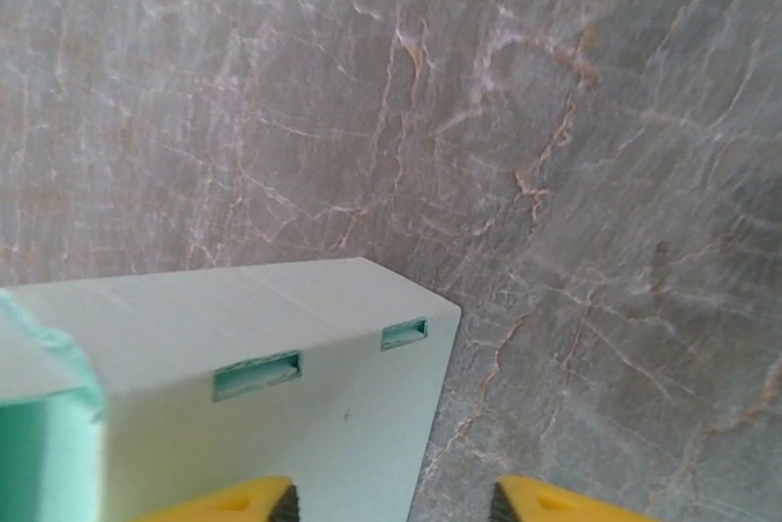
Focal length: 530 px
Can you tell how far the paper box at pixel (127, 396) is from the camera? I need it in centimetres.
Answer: 7.6
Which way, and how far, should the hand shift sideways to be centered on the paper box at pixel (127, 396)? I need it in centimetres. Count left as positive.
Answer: 3.9
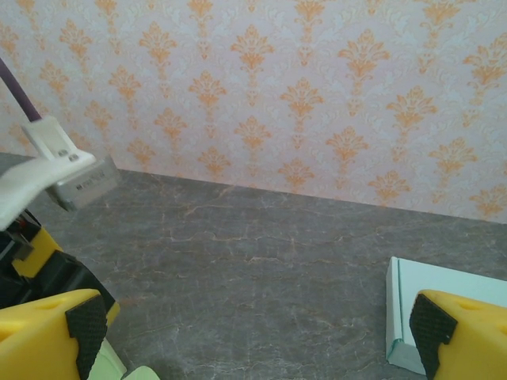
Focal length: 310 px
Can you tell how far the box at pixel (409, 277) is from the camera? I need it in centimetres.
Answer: 32.7
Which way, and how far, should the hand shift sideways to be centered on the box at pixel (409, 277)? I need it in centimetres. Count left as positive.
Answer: -16.2
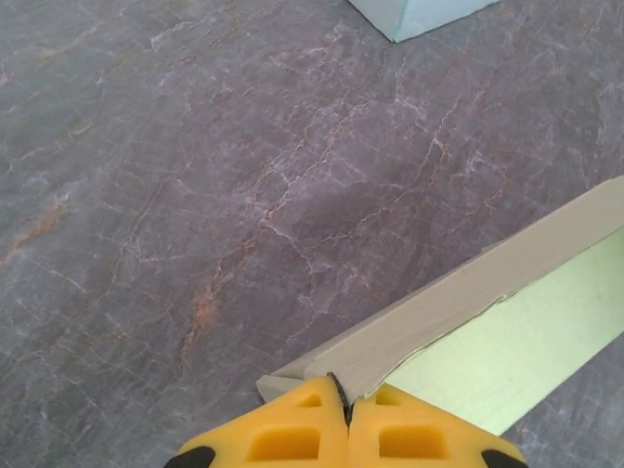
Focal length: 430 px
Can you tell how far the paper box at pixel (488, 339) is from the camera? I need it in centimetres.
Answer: 12.9
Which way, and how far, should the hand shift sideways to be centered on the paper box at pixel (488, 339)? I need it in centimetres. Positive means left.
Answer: -4.3
